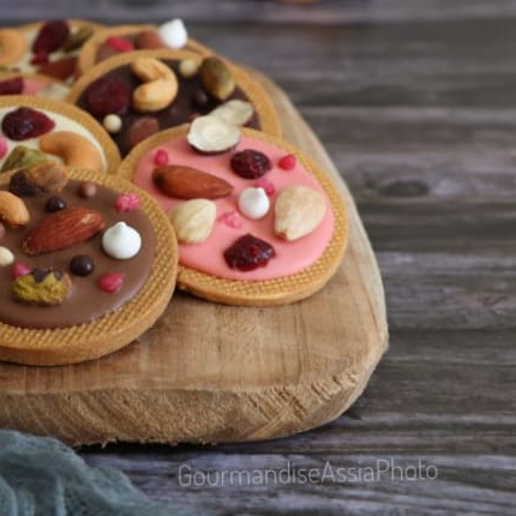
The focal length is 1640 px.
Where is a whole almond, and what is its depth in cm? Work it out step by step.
Pixel: (63, 231)
Endpoints: (23, 245), (101, 216)
Apparent size = √((101 - 23)² + (245 - 216)²) = 83 px
Actual size ≈ 2.3 cm
Depth = focal length × actual size / apparent size = 1640 × 2.3 / 83 = 45.4 cm
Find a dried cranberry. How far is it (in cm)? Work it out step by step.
Pixel: (25, 124)
Endpoints: (1, 125), (54, 121)
Apparent size = √((54 - 1)² + (125 - 121)²) = 53 px
Actual size ≈ 1.6 cm
Depth = focal length × actual size / apparent size = 1640 × 1.6 / 53 = 49.5 cm
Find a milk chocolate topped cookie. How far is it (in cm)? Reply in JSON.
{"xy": [52, 265], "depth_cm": 43.9}
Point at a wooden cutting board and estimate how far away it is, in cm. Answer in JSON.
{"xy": [137, 378], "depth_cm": 42.8}
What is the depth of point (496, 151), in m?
0.567
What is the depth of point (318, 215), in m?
0.466
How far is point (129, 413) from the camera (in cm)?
43.0
